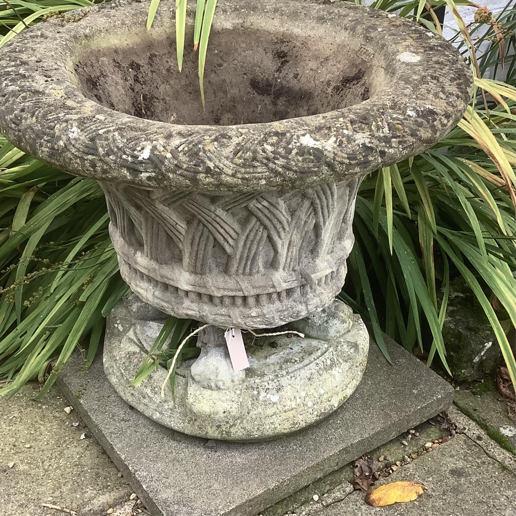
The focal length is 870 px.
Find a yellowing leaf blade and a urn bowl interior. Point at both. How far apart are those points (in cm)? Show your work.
Yellowing leaf blade: pixel (394, 493), depth: about 126.6 cm
Urn bowl interior: pixel (229, 76), depth: about 135.4 cm
Offset across the image: about 66.7 cm
Depth offset = 135.4 - 126.6 = 8.8 cm
Straight-line distance = sqrt(offset across the image^2 + depth offset^2) = sqrt(66.7^2 + 8.8^2) = 67.3 cm
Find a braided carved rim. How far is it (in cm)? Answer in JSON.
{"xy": [243, 147], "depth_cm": 94.5}
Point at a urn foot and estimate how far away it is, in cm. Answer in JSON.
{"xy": [247, 393], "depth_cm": 125.2}
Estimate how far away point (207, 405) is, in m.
1.24
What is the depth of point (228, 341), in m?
1.25
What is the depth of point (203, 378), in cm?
125.6
